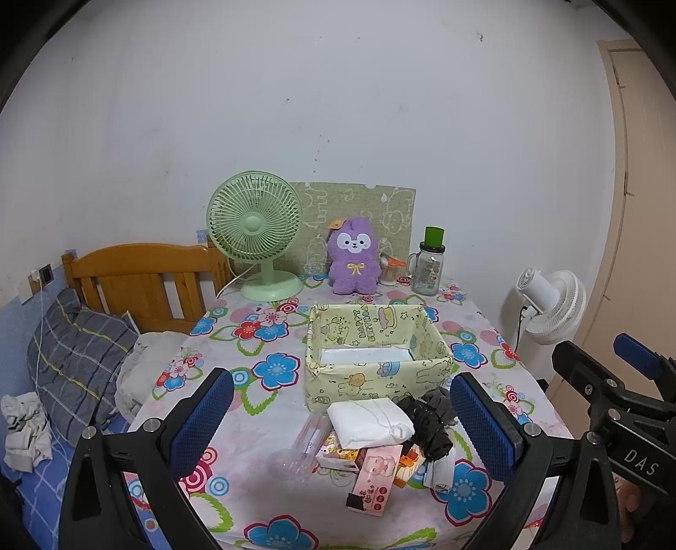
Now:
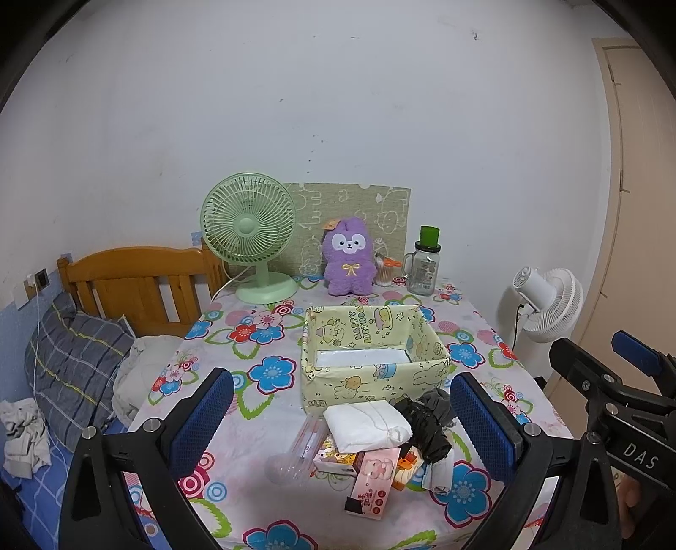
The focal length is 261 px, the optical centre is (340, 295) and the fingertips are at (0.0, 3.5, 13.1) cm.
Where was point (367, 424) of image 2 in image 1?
[370, 421]
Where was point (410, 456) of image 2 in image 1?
[412, 453]
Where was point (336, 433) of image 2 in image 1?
[339, 429]
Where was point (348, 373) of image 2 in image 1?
[352, 370]
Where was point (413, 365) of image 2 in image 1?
[416, 363]
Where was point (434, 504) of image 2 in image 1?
[434, 502]
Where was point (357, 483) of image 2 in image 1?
[359, 479]
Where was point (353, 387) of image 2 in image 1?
[357, 384]
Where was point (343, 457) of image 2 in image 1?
[345, 453]
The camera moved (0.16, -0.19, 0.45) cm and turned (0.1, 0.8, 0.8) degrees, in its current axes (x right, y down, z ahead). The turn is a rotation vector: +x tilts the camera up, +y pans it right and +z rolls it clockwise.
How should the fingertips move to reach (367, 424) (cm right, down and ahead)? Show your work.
Match in image 1: (370, 421)
Lens distortion: small
Without the rotation = (370, 421) rotated by (-0.1, -0.8, -0.8) degrees = (368, 421)
Parallax in y = 421 - 424 = -3 px, too small to triangulate
Estimated depth: about 26.5 cm
Right of the camera: about 2.9 cm
Down from the camera: about 14.4 cm
Offset = (right, down, depth) - fingertips = (2.9, 14.4, 26.5) - (0.0, 3.5, 13.1) = (2.9, 10.9, 13.4) cm
If I closed now, would that point be between the fingertips? no
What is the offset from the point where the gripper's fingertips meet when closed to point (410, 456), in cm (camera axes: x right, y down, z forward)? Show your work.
Match in image 1: (412, 453)
Lens distortion: too large to triangulate
Estimated depth: about 26.3 cm
Right of the camera: about 8.4 cm
Down from the camera: about 19.3 cm
Offset = (right, down, depth) - fingertips = (8.4, 19.3, 26.3) - (0.0, 3.5, 13.1) = (8.4, 15.8, 13.2) cm
If I closed now, would that point be between the fingertips? no
